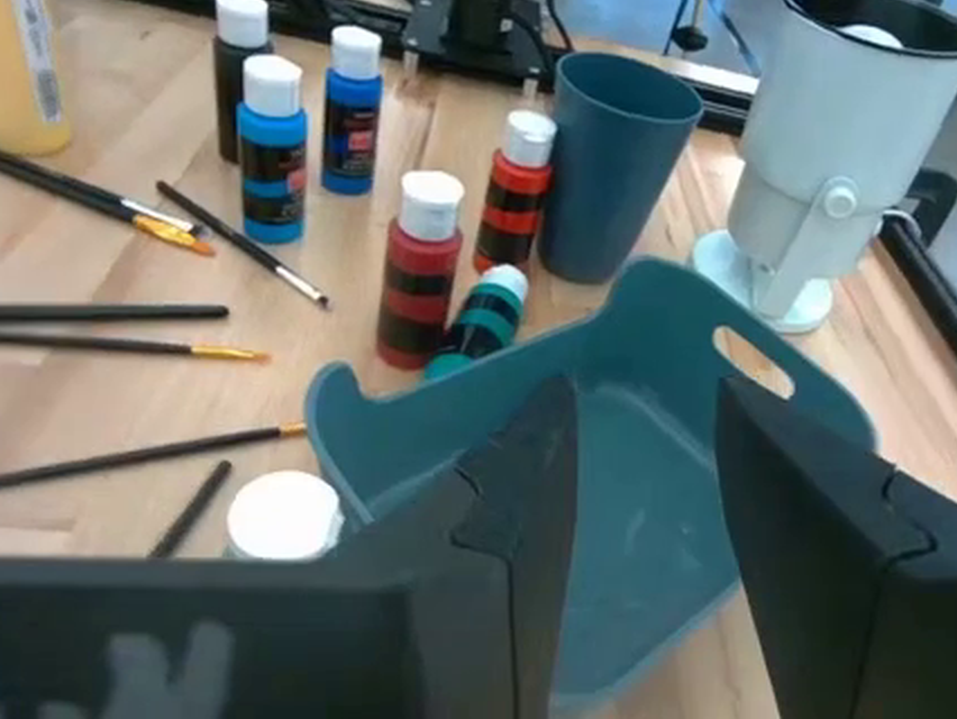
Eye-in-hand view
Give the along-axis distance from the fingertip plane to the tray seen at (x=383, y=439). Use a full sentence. The axial distance from the jaws to the tray seen at (x=383, y=439) is 0.155 m.
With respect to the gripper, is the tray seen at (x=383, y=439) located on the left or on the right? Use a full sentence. To reach the tray seen at (x=383, y=439), the hand has to go left.
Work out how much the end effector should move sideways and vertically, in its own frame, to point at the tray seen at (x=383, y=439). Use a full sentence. The alignment correction needed for the tray seen at (x=383, y=439) in the gripper's own frame is 0.092 m to the left and 0.089 m down.
